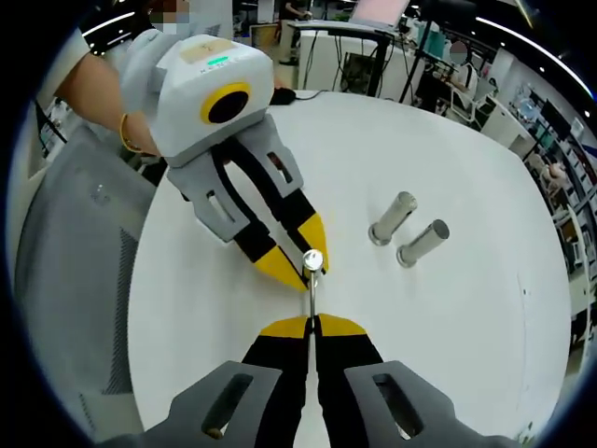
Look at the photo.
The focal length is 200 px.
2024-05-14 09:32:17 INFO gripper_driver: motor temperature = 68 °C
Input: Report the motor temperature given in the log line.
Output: 68 °C
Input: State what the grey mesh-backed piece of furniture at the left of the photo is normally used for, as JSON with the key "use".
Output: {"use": "sitting on"}
Input: Estimate depth: the short upright metal pin at (313, 260).
Output: About 11.9cm
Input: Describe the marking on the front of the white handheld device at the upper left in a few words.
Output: a yellow ring around a black circle
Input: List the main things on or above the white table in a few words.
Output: two grippers, metal cylinders, a shiny metal piece
